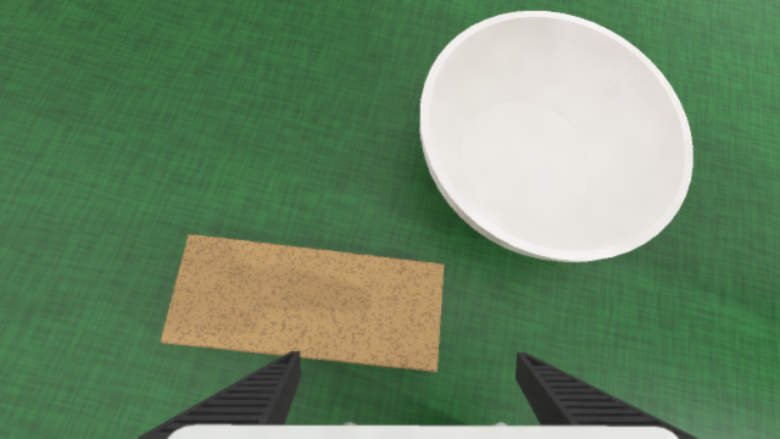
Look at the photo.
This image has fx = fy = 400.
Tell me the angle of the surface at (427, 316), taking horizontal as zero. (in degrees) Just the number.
0
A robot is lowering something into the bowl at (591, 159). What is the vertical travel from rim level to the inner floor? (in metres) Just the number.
0.041
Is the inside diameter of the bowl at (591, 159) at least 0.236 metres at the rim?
no
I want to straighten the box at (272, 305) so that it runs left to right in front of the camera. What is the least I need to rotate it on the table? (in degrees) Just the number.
6
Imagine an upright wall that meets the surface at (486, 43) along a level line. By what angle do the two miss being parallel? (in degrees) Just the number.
18
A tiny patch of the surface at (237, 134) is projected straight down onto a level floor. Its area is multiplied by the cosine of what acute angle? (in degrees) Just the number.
0
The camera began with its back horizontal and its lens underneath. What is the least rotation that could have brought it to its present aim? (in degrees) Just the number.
18
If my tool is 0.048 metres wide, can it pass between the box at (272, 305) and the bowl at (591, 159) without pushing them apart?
no
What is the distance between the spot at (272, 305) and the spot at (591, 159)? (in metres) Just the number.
0.201
